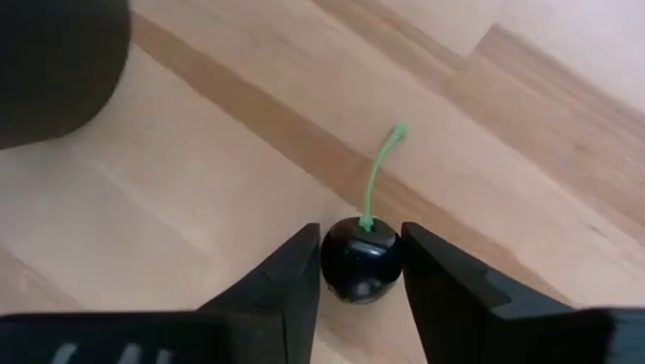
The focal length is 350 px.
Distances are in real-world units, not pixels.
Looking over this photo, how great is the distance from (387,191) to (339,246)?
2.8 cm

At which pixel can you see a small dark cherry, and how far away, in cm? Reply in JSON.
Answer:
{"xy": [360, 259], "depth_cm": 9.4}

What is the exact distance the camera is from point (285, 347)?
62 mm

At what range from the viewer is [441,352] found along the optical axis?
7.8cm

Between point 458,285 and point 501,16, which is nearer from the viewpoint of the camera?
point 458,285

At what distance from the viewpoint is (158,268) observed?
5.02 inches

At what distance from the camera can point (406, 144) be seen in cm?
11.2

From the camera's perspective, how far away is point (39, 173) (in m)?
0.129

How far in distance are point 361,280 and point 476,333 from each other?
3.7cm

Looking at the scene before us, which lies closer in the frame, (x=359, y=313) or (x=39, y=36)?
(x=39, y=36)

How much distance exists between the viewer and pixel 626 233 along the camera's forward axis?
0.355 feet

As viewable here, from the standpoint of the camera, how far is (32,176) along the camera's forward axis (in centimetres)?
12.9

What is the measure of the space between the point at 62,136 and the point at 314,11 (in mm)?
97

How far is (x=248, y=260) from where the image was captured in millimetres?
124

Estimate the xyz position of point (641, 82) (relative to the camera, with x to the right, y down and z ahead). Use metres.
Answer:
(0.095, -0.030, 0.102)

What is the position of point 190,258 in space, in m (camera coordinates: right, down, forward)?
(-0.046, 0.027, 0.126)

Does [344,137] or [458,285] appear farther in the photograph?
[344,137]

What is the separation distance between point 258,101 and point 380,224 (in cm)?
5.6
